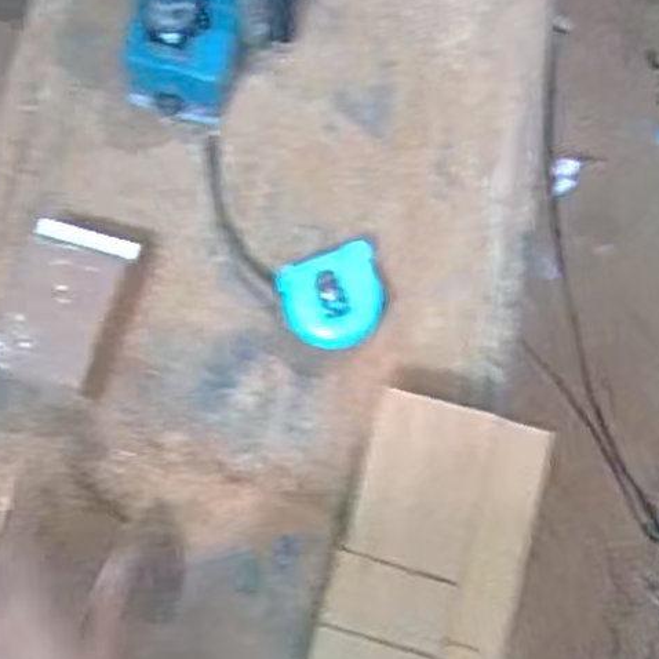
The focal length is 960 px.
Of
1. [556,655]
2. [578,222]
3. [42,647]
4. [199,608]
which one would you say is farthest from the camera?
[578,222]

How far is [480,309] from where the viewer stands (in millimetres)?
674

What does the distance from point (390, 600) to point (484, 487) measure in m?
0.09

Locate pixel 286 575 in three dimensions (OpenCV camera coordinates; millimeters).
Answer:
(-29, 166, 640)

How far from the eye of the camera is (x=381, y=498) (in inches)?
23.40

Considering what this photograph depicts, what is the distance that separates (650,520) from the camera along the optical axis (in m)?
1.22

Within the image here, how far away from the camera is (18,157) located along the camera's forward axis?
0.72 metres

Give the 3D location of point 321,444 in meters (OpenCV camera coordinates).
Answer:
(-0.005, 0.079, 0.657)

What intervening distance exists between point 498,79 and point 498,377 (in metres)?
0.22

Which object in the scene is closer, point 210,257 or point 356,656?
point 356,656

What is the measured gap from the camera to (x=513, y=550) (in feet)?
1.92

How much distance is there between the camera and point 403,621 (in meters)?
0.57

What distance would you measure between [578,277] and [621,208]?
171mm

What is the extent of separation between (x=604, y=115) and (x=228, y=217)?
915 mm

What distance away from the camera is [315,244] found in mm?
693

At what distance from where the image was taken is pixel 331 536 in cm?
63.4

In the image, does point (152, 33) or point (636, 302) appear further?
point (636, 302)

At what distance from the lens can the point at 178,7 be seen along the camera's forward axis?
0.66 m

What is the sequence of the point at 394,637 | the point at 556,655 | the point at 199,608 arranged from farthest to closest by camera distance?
the point at 556,655, the point at 199,608, the point at 394,637

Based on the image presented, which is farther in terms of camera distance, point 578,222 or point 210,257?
point 578,222

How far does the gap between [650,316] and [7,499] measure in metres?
0.96

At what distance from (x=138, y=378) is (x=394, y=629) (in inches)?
9.63

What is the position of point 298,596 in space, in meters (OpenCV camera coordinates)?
(-0.021, 0.179, 0.637)
